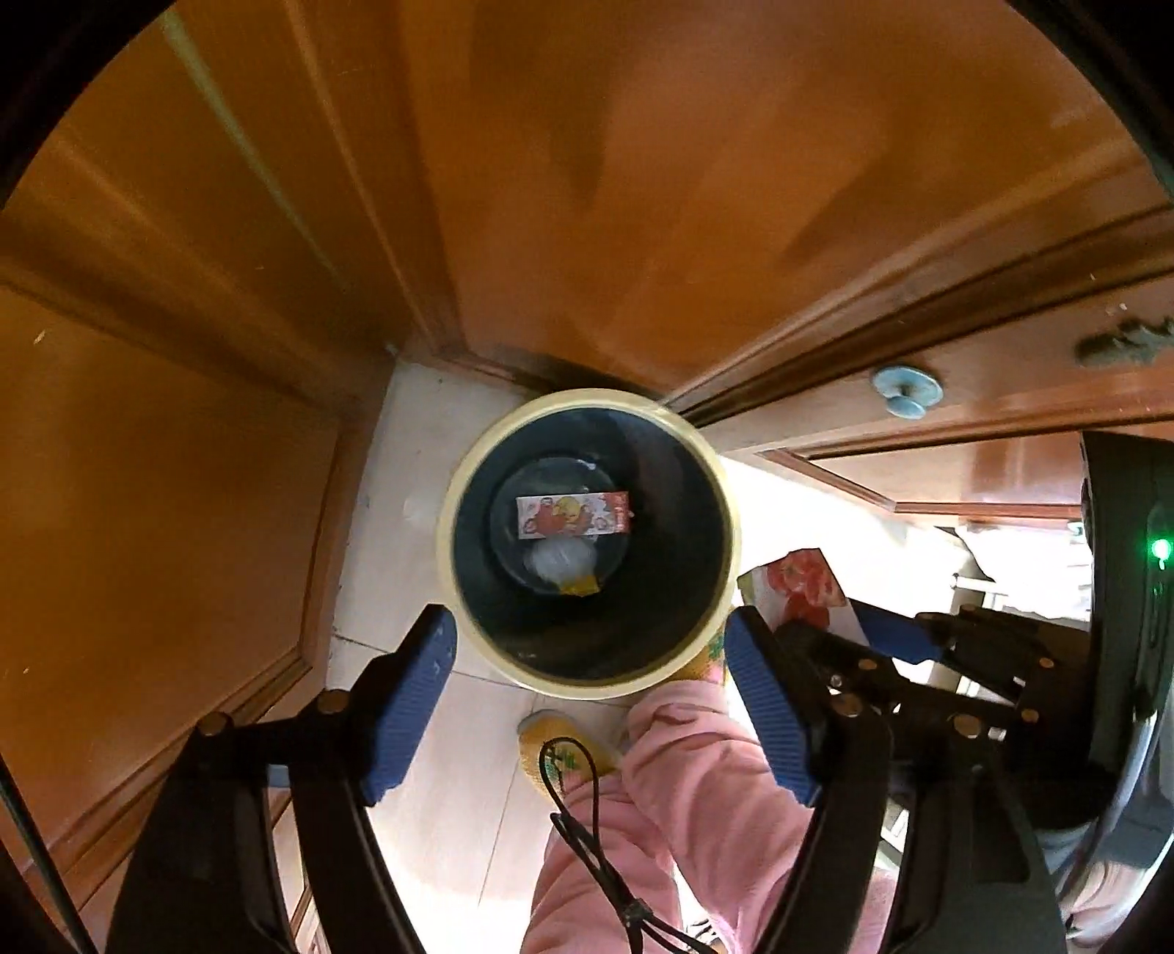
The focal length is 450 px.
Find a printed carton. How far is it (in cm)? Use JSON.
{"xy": [573, 514], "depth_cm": 54.7}
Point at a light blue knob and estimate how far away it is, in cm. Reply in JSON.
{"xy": [907, 389], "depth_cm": 17.1}
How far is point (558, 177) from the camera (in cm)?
14.1
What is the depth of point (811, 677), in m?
0.08
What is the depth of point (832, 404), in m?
0.24
